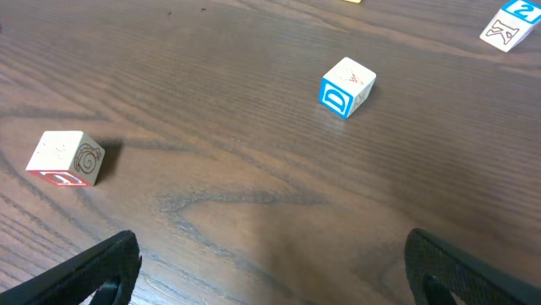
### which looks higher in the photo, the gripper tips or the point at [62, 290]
In the photo, the gripper tips appear higher than the point at [62, 290].

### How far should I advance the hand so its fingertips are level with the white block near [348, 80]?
Around 140 millimetres forward.

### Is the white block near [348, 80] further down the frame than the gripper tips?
No.

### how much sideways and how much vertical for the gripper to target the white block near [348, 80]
60 millimetres to the right and 33 millimetres up should do it.

